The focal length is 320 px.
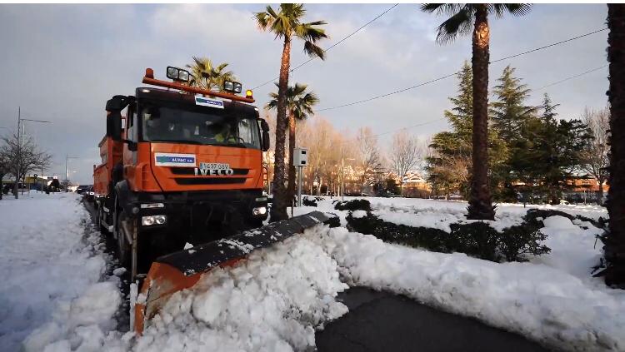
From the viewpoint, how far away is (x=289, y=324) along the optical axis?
10.6 ft

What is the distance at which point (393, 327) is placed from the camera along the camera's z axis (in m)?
3.57

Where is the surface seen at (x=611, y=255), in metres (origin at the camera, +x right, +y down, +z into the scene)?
(4.15, 1.10, 4.42)

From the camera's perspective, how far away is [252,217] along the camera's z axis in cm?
577

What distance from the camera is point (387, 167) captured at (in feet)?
176

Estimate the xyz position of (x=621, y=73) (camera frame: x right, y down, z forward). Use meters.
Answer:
(4.47, -1.48, 4.61)

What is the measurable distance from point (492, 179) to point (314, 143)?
26.4 m

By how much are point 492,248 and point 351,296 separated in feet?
10.4

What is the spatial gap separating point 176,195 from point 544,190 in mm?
31903

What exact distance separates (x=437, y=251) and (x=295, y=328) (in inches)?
169

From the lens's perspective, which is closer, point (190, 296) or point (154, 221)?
point (190, 296)

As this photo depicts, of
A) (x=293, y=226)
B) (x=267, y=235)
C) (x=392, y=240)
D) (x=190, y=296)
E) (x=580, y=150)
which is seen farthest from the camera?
(x=580, y=150)

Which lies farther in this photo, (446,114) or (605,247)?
(446,114)

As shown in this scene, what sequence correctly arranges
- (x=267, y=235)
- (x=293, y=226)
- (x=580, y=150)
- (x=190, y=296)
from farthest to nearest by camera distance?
(x=580, y=150), (x=293, y=226), (x=267, y=235), (x=190, y=296)

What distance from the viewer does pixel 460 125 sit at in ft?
103

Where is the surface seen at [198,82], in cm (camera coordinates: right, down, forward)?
(-789, -647, 2205)

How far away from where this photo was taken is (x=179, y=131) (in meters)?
5.16

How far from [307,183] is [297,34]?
3680cm

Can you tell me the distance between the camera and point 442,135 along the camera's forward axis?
1281 inches

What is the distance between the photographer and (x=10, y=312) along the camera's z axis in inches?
137

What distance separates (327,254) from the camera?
522 centimetres

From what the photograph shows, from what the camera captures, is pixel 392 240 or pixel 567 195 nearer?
pixel 392 240

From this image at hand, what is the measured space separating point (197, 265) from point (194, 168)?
2.43m
